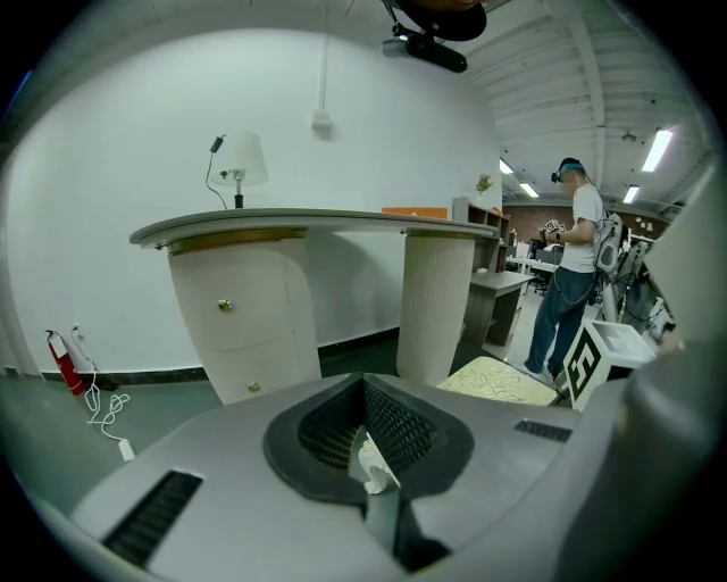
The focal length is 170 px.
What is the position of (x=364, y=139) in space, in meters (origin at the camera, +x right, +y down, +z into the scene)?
(0.024, -0.847, 0.777)

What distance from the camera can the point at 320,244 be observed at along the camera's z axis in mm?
836

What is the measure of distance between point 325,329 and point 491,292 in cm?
110.9

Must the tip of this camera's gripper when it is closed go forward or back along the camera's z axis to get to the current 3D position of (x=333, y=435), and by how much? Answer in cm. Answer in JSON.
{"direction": "back", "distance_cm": 3.4}

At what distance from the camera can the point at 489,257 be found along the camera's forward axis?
1.45m

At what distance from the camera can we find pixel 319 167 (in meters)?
0.74

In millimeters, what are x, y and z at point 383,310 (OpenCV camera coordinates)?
(154, 131, 1113)

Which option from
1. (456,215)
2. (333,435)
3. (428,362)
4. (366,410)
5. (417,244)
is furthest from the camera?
(456,215)

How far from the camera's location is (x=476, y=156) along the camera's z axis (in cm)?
115.1

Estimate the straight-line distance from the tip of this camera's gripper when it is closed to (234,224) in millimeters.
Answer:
286

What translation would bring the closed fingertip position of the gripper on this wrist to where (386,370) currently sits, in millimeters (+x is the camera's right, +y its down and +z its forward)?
(146, 400, 817)

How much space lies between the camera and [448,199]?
3.693ft

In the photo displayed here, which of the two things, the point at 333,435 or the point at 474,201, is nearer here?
the point at 333,435

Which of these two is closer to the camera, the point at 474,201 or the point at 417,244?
the point at 417,244

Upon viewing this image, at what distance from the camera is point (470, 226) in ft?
1.54

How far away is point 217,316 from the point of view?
0.943 ft

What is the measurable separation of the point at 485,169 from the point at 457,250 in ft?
5.00

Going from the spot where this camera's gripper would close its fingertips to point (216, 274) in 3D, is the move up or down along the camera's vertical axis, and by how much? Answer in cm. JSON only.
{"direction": "up", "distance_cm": 8.5}

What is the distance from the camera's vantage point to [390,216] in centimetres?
37.8

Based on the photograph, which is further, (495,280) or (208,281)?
(495,280)

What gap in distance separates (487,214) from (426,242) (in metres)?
1.22

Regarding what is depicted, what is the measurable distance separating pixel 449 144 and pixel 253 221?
60.31 inches

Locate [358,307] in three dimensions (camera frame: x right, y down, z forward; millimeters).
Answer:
(-8, 100, 1025)

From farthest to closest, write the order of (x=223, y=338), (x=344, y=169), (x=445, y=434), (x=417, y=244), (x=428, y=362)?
(x=344, y=169), (x=428, y=362), (x=417, y=244), (x=223, y=338), (x=445, y=434)

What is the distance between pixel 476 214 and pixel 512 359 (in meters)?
1.33

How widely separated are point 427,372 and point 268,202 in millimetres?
1074

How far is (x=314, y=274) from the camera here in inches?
33.90
